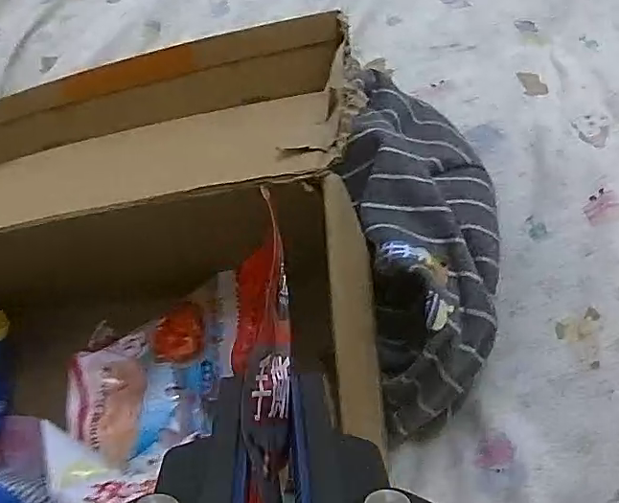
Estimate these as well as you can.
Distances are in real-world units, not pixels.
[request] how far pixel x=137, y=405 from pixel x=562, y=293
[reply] Close to 20.9 centimeters.
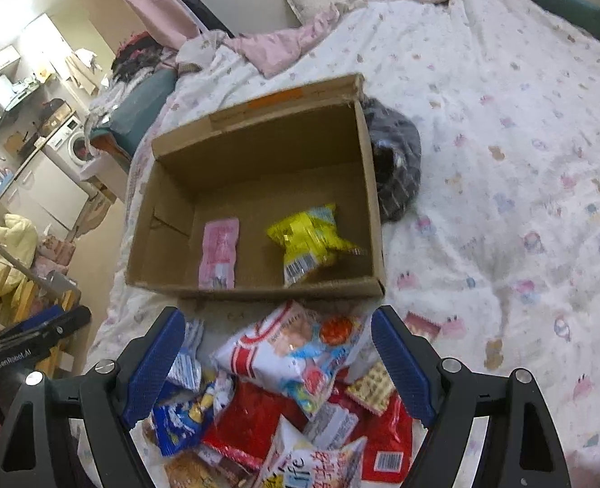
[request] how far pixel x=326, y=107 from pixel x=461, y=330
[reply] Close to 25.1 centimeters.
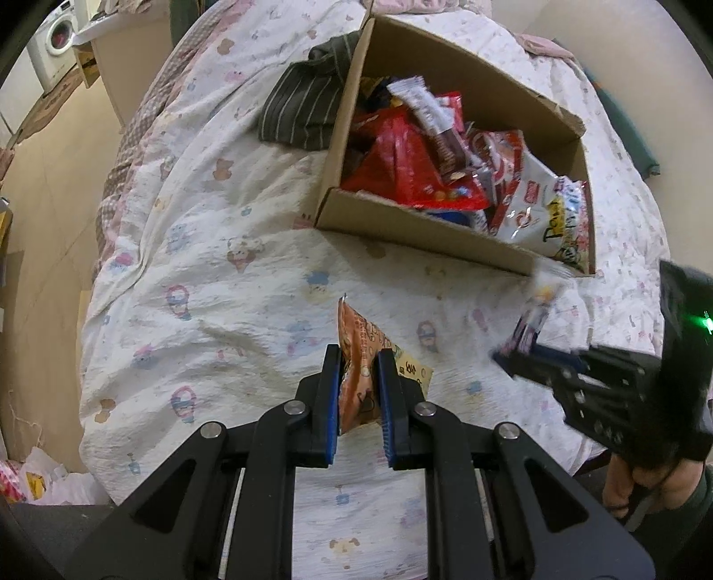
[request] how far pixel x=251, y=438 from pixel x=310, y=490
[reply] Close to 14.4 centimeters.
